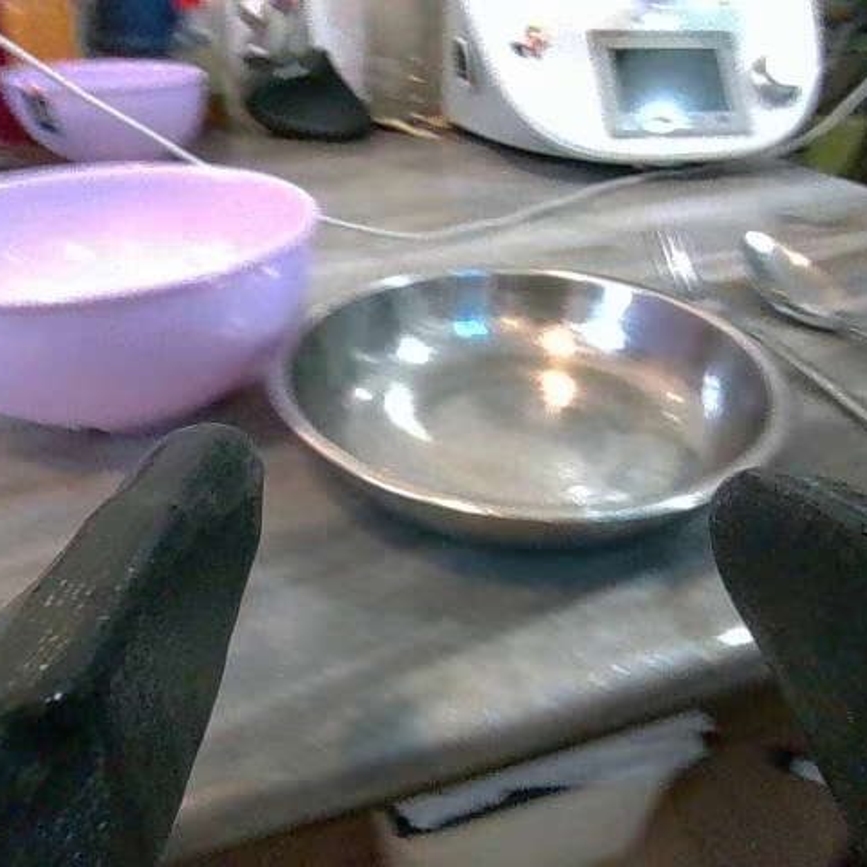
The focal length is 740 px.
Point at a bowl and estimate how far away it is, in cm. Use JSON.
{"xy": [517, 407], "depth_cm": 25.8}
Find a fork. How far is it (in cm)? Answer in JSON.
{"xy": [678, 257], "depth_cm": 41.0}
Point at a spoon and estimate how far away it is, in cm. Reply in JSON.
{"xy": [801, 293], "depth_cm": 34.0}
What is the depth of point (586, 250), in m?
0.42
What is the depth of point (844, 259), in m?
0.42
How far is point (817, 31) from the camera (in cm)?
58.3
